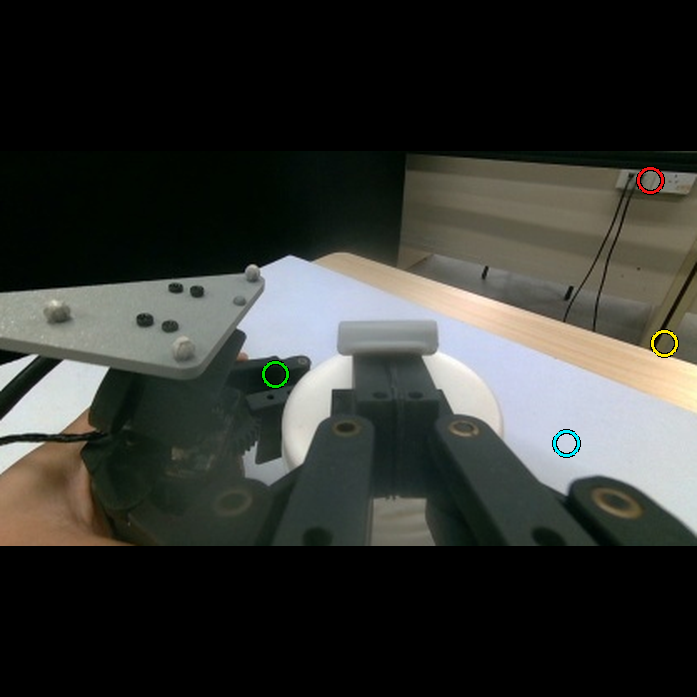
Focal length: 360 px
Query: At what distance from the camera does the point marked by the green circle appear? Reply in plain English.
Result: Around 7 inches.
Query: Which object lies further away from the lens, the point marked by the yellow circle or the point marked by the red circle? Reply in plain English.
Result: That's the point marked by the yellow circle.
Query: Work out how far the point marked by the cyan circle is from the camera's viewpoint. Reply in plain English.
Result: Approximately 10 inches.
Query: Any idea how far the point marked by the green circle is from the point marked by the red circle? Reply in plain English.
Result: Roughly 51 inches.
